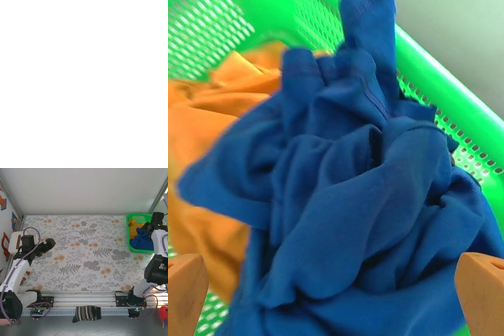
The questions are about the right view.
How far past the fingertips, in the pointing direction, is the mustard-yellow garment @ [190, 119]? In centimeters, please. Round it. ~15 cm
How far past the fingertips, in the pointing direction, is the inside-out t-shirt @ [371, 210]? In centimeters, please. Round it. ~3 cm
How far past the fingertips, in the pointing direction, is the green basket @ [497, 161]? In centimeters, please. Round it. ~10 cm
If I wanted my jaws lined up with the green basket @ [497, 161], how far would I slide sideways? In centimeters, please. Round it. right by 12 cm
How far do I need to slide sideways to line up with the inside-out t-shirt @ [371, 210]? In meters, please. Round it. right by 0.02 m
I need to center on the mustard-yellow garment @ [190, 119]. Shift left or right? left
